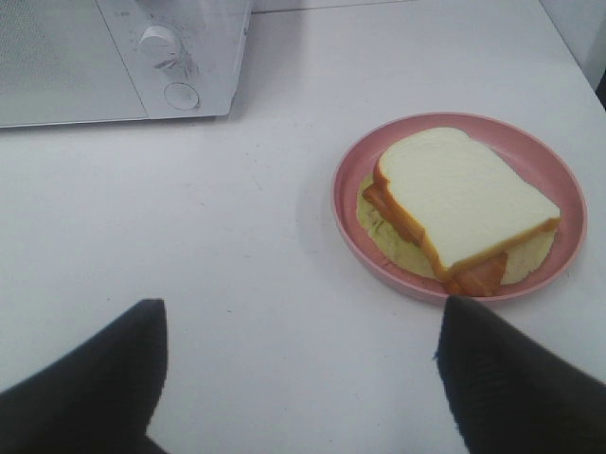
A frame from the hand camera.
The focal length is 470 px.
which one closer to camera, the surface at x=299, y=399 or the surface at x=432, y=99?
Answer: The surface at x=299, y=399
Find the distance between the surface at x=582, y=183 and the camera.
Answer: About 0.441 metres
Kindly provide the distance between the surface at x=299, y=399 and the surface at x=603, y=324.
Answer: About 0.232 metres
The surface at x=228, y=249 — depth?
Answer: About 0.432 metres
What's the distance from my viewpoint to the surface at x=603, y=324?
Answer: About 0.356 metres
